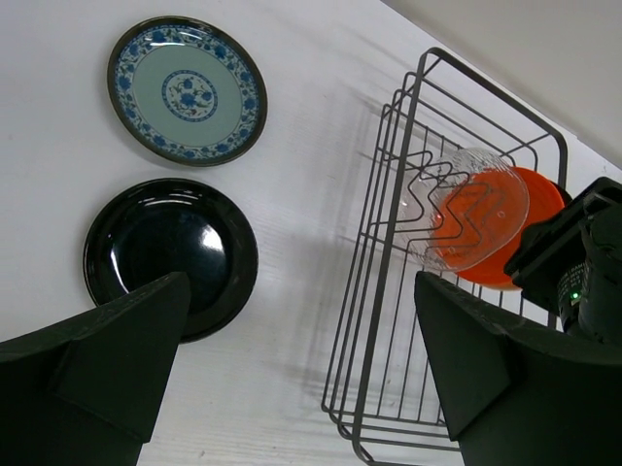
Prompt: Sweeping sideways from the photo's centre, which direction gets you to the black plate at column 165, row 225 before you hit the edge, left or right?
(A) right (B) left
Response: B

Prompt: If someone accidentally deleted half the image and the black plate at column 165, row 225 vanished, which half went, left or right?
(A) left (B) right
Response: A

